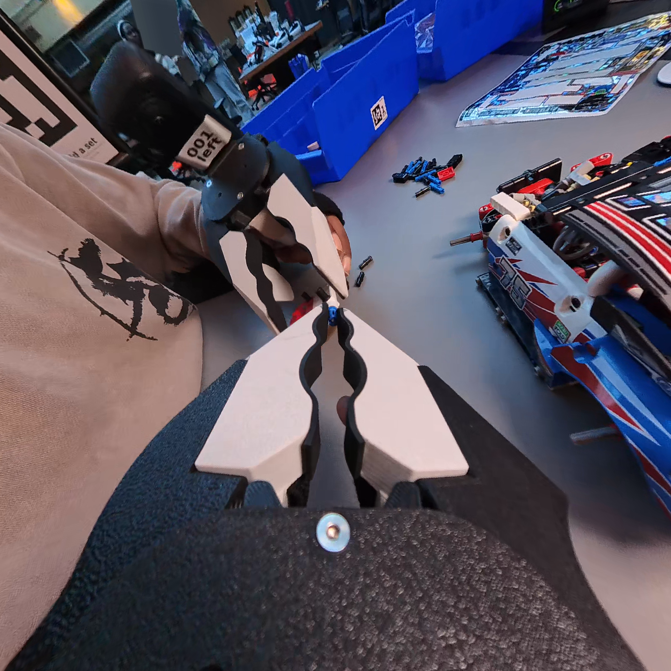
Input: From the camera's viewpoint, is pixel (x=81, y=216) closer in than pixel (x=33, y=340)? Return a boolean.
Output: False
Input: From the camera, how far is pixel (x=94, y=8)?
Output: 428 centimeters.
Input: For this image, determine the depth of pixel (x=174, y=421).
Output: 7 centimeters.
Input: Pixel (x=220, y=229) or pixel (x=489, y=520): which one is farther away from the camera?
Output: Pixel (x=220, y=229).
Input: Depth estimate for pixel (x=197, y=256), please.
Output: 38 centimeters.
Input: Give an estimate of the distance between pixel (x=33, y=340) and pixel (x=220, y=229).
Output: 16 centimeters.
